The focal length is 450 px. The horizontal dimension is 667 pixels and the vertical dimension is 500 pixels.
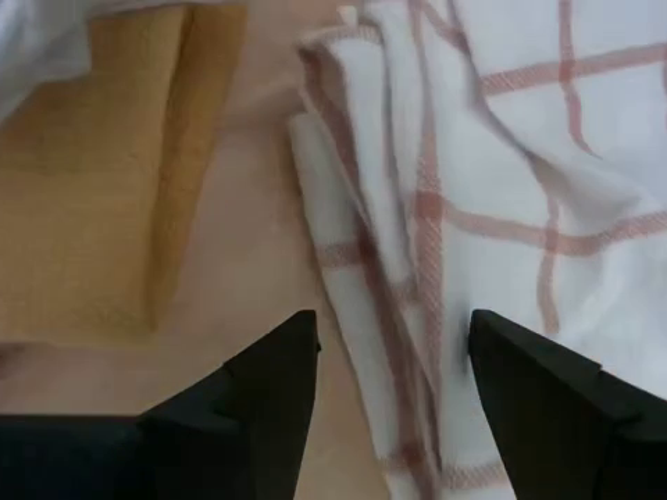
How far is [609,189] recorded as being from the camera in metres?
0.139

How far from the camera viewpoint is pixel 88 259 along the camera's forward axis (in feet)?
0.337

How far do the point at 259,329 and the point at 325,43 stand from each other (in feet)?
0.262

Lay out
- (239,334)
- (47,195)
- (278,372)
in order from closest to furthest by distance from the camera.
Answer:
1. (278,372)
2. (47,195)
3. (239,334)

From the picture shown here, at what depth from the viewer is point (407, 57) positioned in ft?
0.394

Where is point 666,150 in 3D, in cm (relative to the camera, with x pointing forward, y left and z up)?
(17.4, -13.1, 3.9)

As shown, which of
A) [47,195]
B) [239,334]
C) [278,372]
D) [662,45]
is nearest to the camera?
[278,372]

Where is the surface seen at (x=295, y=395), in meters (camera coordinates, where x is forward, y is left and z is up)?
(0.081, 0.007, -0.026)

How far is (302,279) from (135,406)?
0.056 metres

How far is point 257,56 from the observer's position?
0.472 ft

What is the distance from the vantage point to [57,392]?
11.1cm

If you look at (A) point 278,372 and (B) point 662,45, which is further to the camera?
(B) point 662,45

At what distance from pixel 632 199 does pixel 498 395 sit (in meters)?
0.091

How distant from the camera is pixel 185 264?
0.126 m

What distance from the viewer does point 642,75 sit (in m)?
0.171

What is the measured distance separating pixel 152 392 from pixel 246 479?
71mm

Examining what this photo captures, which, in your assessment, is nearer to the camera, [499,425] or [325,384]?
[499,425]

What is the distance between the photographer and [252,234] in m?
0.134

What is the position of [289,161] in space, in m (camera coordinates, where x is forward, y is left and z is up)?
(0.142, 0.014, 0.028)

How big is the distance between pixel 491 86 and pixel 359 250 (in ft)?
0.226

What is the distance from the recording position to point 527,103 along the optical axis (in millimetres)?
148

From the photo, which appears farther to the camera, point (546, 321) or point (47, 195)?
point (546, 321)

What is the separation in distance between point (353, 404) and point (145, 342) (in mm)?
63
